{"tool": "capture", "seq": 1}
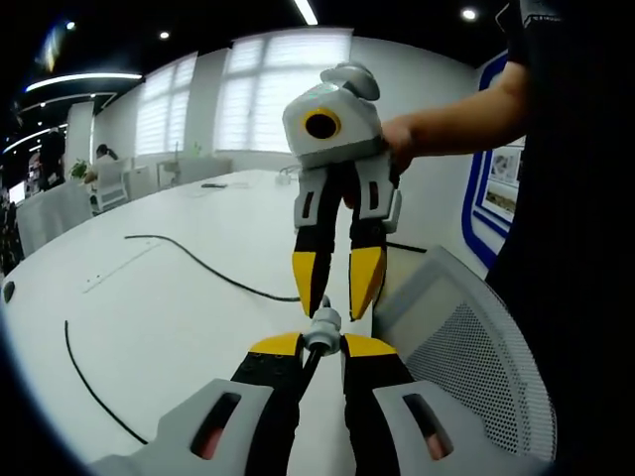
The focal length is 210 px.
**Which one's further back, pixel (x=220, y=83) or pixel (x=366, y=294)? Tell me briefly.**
Pixel (x=220, y=83) is farther.

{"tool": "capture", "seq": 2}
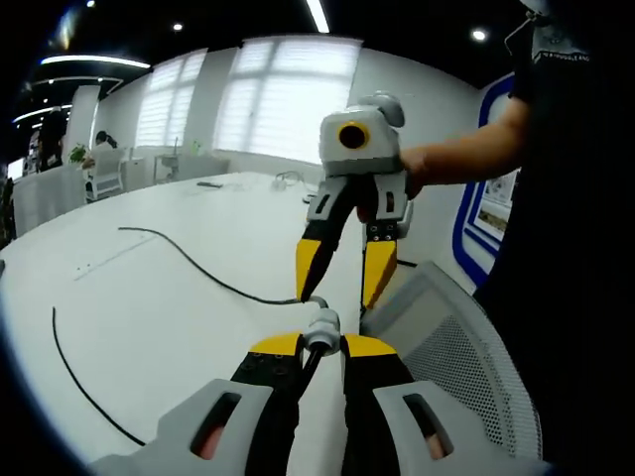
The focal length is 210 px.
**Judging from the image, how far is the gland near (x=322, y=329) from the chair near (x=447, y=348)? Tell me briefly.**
0.20 m

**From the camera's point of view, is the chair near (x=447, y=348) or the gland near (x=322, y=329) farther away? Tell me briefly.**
The chair, it's more distant.

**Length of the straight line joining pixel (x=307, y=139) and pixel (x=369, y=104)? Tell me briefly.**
Around 2.42 m.

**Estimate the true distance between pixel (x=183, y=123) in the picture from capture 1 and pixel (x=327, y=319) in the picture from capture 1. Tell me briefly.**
About 3.86 m apart.

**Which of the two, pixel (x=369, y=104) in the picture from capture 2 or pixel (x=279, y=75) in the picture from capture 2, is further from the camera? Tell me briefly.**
Looks like pixel (x=279, y=75) in the picture from capture 2.

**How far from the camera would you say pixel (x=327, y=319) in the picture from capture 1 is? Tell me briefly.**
I'd say 0.13 m.

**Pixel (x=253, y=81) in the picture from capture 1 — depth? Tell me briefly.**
Around 2.12 m.

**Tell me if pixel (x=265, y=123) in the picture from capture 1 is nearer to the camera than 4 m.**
yes

